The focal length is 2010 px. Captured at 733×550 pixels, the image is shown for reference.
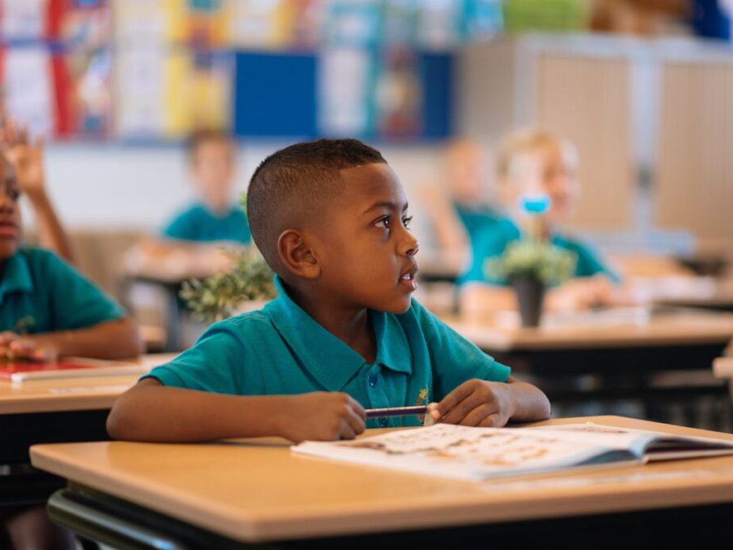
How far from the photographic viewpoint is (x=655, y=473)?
2.10 m

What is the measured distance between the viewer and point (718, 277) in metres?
10.7

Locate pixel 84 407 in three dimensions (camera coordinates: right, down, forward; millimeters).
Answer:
(-444, 209, 3170)

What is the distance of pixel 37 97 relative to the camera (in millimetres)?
10645

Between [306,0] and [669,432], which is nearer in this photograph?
[669,432]

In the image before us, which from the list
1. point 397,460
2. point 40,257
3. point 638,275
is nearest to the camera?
point 397,460

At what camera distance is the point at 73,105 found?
35.2 ft

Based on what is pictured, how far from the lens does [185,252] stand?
10.0 m

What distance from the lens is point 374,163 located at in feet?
9.22

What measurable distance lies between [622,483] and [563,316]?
437 cm

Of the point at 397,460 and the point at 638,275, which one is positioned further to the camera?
the point at 638,275

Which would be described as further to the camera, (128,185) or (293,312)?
(128,185)

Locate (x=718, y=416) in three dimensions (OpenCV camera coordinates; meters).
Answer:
(1.68, 0.68, 9.61)

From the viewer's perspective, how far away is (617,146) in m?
13.0

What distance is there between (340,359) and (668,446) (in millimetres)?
596

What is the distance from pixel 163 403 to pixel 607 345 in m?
3.22

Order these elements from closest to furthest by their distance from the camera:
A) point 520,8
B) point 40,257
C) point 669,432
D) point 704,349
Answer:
point 669,432 → point 40,257 → point 704,349 → point 520,8

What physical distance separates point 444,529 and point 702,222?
12.1 meters

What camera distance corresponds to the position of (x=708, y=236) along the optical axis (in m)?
13.7

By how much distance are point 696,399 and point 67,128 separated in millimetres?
4206

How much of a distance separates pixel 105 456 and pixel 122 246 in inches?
327

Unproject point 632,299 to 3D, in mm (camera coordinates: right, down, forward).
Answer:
(894, 81, 6758)

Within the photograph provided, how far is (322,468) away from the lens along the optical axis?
2106 mm
